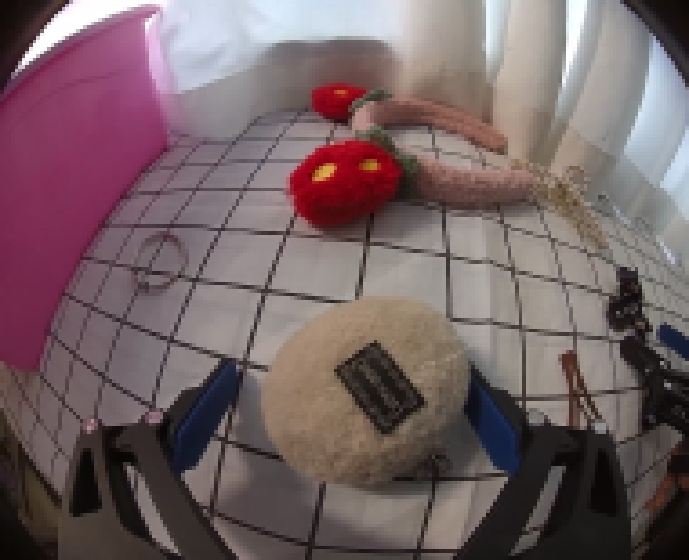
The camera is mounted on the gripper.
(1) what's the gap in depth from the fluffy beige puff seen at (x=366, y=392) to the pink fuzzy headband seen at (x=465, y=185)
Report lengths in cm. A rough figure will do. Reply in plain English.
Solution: The pink fuzzy headband seen at (x=465, y=185) is farther from the camera than the fluffy beige puff seen at (x=366, y=392) by 8 cm.
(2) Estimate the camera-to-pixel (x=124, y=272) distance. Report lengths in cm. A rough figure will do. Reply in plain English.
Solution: From where the picture was taken, pixel (x=124, y=272) is about 14 cm away.
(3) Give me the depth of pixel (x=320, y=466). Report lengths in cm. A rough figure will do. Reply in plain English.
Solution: In this image, the depth of pixel (x=320, y=466) is roughly 7 cm.
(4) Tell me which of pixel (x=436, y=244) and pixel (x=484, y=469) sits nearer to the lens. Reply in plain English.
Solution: Out of pixel (x=436, y=244) and pixel (x=484, y=469), closest to the camera is pixel (x=484, y=469).
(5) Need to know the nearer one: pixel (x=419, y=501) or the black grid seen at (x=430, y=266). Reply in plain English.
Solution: Of pixel (x=419, y=501) and the black grid seen at (x=430, y=266), the camera is closer to pixel (x=419, y=501).
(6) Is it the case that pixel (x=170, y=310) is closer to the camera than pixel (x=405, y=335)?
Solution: No.
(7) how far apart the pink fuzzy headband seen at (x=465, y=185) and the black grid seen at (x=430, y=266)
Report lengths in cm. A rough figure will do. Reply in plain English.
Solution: The estimated distance from the black grid seen at (x=430, y=266) to the pink fuzzy headband seen at (x=465, y=185) is 6 cm.
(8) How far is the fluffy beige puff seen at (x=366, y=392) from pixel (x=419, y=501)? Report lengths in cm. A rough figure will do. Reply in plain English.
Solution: A string stretched from the fluffy beige puff seen at (x=366, y=392) to pixel (x=419, y=501) would measure 7 cm.
